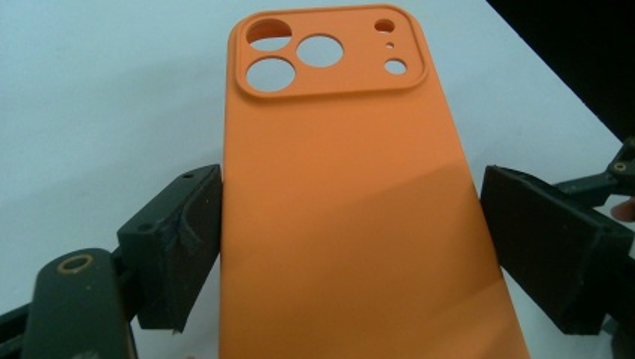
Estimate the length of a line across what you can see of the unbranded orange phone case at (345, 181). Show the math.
True size ~ 6.5 cm
Opposite edges: (225, 181), (471, 181)
Size in pixels = 471 - 225 = 246 px
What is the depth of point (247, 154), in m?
0.089
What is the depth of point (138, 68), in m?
0.181
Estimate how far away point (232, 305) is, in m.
0.074
